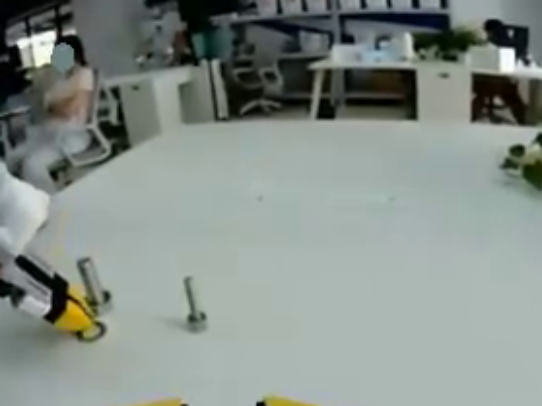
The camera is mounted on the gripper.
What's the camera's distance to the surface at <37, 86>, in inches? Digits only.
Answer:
87
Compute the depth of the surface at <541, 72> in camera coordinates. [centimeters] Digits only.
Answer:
258
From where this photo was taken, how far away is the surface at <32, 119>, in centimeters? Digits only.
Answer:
229
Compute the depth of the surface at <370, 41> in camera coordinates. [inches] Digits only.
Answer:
202
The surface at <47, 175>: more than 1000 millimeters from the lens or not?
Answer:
yes
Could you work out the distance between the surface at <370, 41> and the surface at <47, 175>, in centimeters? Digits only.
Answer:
449
